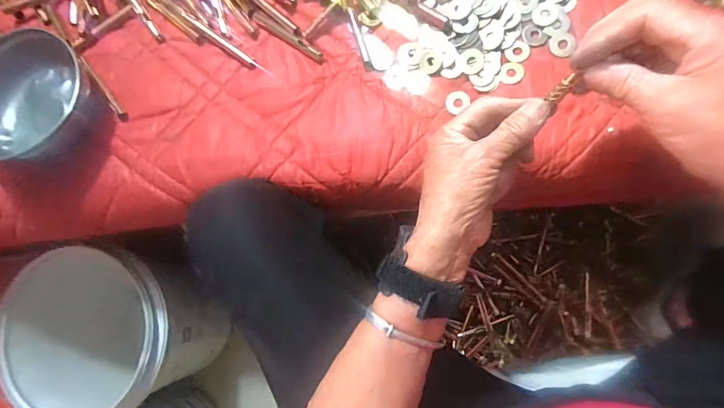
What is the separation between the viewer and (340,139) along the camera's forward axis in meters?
0.39

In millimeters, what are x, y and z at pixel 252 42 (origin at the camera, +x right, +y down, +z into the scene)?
(-112, -165, 429)

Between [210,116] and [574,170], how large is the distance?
0.35 meters

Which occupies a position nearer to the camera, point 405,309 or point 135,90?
point 405,309

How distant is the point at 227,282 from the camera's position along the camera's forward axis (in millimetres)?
345

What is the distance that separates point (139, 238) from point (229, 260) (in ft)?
1.06

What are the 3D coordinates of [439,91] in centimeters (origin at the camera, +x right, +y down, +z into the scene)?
(7.2, -10.3, 38.4)

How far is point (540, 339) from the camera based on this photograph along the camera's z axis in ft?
1.98

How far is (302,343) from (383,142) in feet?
0.68

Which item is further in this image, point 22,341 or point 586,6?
point 22,341

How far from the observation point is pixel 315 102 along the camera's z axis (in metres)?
0.41

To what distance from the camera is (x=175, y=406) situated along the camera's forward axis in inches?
27.91

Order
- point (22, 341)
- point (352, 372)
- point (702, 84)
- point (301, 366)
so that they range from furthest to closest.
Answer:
1. point (22, 341)
2. point (301, 366)
3. point (352, 372)
4. point (702, 84)

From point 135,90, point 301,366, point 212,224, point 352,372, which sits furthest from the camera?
point 135,90

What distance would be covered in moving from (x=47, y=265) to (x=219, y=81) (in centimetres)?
51.0

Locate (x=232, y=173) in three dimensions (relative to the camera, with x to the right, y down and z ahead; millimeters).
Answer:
(-125, -29, 397)

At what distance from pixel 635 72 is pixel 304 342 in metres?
0.34

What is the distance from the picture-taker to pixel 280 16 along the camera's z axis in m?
0.43

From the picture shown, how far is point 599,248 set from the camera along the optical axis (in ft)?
2.13

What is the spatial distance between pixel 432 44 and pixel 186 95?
254mm

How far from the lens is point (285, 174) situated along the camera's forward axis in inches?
15.39

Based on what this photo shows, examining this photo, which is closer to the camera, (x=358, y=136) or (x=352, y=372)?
(x=352, y=372)

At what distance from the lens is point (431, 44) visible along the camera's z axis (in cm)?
39.1
